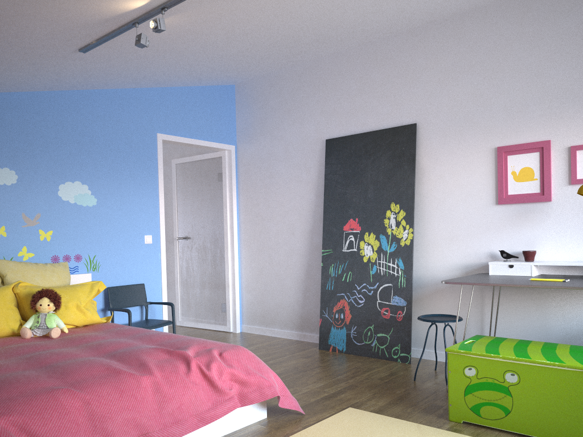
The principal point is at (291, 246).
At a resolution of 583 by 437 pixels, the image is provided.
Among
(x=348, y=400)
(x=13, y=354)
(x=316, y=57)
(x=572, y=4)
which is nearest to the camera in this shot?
(x=13, y=354)

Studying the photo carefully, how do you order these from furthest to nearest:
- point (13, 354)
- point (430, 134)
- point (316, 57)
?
point (316, 57), point (430, 134), point (13, 354)

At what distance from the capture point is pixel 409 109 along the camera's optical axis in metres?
4.34

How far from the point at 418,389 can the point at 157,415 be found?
187 cm

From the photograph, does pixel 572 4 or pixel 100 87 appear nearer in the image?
pixel 572 4

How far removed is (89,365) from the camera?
2492 millimetres

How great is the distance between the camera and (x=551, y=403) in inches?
99.2

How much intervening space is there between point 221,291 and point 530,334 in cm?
333

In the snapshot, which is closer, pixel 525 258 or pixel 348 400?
pixel 348 400

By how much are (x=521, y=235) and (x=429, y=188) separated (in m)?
0.84

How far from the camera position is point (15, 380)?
2262mm

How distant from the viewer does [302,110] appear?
512 cm

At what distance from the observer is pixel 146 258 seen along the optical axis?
4849 millimetres

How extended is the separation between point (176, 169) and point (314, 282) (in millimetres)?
2410

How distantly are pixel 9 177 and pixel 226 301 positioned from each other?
2617mm

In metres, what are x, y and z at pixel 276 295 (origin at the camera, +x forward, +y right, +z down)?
(5.43, -0.16, 0.53)

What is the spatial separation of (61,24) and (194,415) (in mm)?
2070

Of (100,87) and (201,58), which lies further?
(100,87)

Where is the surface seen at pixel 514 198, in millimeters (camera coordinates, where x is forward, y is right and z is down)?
(3778, 1675, -355)

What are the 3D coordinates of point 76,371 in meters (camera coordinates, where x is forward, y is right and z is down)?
(2.40, -1.03, 0.60)

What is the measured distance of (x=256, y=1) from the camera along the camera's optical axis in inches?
108

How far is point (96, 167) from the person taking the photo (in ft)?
14.7

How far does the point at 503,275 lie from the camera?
3.66 meters
